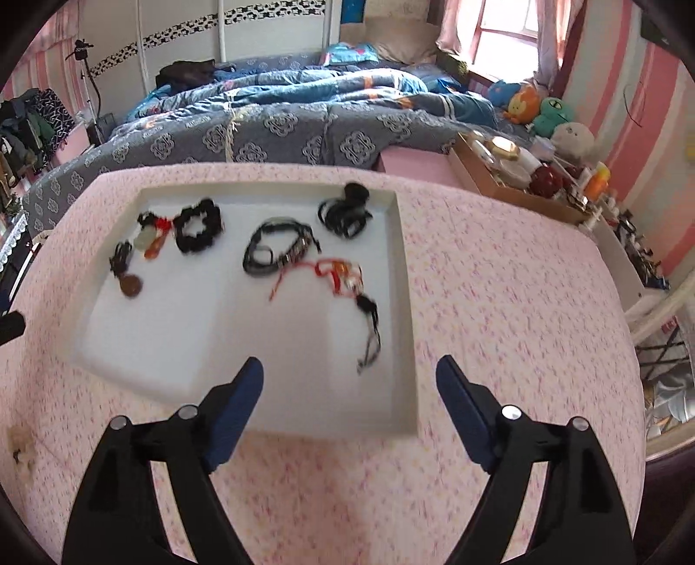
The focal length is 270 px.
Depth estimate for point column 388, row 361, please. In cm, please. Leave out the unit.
19.9
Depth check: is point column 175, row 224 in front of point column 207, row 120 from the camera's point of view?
yes
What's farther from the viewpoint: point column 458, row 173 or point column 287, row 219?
point column 458, row 173
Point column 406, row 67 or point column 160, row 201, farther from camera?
point column 406, row 67
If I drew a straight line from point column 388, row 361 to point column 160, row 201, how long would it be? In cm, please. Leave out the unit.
33.5
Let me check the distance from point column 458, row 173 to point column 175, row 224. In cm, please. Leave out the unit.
56.6
